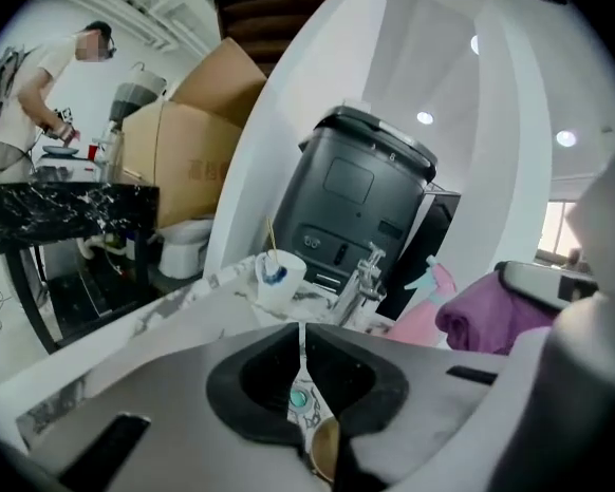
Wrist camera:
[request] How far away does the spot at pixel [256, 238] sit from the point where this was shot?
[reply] The spot at pixel [256, 238] sits about 83.2 centimetres away.
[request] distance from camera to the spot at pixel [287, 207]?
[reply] Somewhere near 58.6 centimetres.
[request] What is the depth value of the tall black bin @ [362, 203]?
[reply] 54.0 centimetres.
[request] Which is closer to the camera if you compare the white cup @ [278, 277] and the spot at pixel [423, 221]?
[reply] Should be the white cup @ [278, 277].
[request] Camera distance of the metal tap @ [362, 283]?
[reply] The camera is 24.9 centimetres from the metal tap @ [362, 283].
